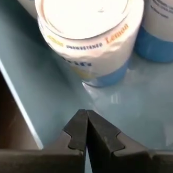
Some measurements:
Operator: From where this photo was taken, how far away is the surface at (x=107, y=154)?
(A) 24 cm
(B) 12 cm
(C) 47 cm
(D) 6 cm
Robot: (D) 6 cm
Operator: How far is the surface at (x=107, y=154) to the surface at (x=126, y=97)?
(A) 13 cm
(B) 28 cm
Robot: (A) 13 cm
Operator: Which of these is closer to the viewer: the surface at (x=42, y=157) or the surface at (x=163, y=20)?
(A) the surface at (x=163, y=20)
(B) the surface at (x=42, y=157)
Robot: (B) the surface at (x=42, y=157)
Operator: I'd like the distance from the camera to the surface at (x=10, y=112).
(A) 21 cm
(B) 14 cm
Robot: (A) 21 cm
